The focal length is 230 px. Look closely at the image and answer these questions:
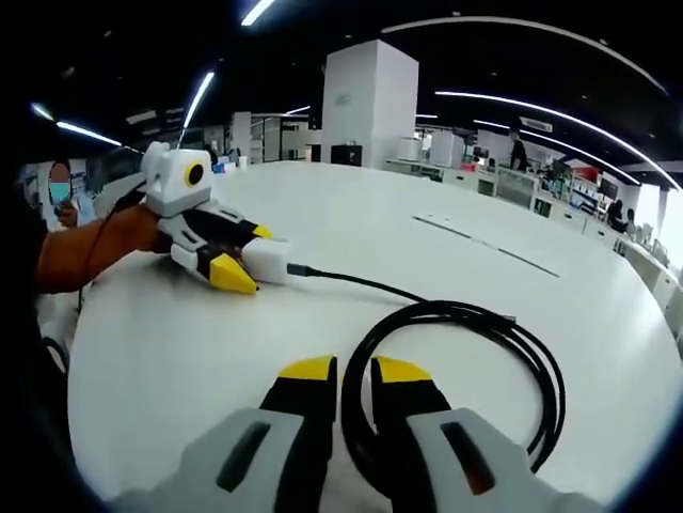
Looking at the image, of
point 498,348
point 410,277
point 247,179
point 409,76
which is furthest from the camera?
point 409,76

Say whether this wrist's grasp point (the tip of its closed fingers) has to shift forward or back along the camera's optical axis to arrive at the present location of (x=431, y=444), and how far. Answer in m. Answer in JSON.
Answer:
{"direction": "back", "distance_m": 0.081}

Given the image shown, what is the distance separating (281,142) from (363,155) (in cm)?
443.7

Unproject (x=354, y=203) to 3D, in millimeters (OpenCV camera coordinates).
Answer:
(7, -131, 497)

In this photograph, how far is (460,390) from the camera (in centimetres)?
11.9

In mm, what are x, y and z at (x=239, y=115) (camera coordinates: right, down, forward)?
(-3310, -4315, 5060)

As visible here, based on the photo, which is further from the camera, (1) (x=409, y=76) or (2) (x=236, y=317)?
(1) (x=409, y=76)

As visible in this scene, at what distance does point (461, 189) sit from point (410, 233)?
0.655 m

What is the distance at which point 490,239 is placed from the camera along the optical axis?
0.350 meters

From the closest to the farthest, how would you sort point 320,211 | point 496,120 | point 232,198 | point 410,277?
point 410,277
point 320,211
point 232,198
point 496,120

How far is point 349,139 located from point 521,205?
2245mm

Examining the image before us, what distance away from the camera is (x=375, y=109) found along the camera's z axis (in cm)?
233.8

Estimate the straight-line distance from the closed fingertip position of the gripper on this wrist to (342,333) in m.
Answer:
0.042

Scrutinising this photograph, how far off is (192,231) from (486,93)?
5.275 meters

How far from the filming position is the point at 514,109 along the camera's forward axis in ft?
10.822

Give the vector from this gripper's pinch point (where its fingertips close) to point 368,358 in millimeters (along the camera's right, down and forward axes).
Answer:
(-1, 5, 6)

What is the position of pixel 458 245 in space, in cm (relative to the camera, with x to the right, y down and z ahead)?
(16.5, -2.7, 32.5)

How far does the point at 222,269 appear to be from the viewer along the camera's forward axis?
18.3 cm

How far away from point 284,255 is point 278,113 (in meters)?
7.419

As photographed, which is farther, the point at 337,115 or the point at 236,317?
the point at 337,115

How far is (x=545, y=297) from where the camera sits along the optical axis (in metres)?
0.205

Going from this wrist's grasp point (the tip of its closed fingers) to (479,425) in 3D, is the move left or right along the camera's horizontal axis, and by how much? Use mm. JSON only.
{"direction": "right", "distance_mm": 29}

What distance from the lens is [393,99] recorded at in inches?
96.64

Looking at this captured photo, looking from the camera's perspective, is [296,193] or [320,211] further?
[296,193]

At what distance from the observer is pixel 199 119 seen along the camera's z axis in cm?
432.0

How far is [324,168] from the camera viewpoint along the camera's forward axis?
1126 mm

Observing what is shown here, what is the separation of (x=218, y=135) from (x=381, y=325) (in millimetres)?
7148
